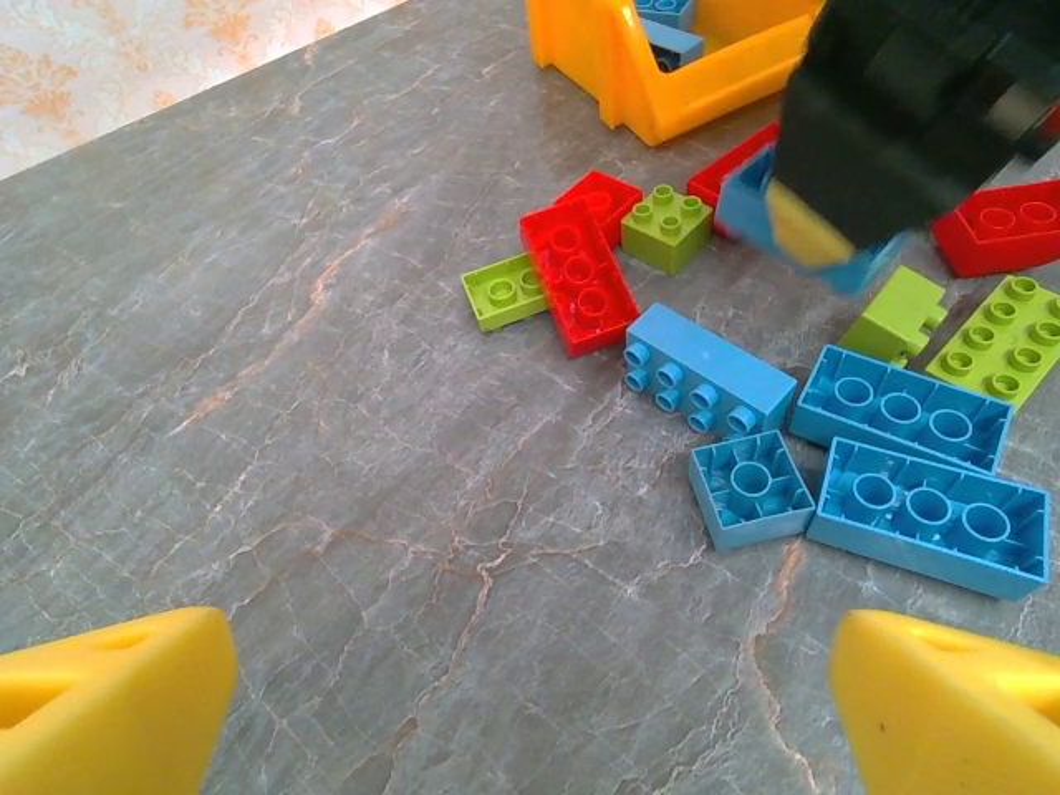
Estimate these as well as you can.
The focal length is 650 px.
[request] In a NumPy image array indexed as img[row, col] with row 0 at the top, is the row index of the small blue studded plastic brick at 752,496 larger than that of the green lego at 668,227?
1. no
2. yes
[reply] 2.
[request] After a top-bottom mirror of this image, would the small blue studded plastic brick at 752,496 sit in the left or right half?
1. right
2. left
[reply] 1.
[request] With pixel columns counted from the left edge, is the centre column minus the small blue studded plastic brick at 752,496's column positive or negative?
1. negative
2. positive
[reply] 1.
